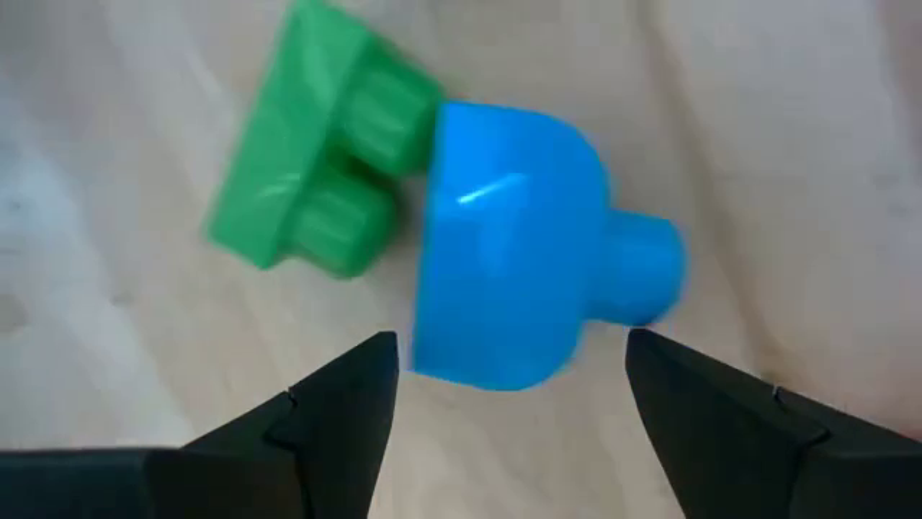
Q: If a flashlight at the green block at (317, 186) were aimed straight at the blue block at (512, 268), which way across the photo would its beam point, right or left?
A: Right.
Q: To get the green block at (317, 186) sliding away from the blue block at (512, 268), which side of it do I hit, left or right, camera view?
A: Right.
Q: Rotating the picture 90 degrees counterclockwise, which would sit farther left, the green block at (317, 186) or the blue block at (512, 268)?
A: The green block.
